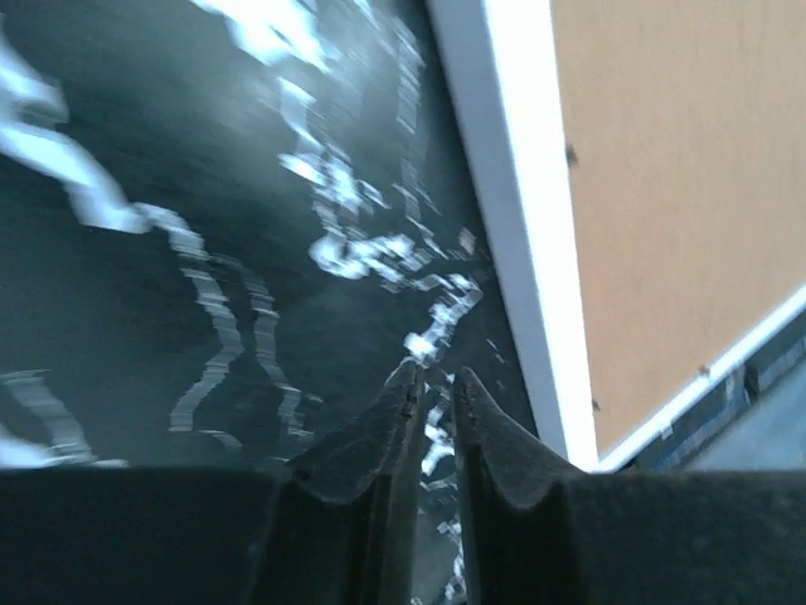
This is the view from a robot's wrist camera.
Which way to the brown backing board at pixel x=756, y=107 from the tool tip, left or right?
Right
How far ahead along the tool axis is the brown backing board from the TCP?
4.9 inches
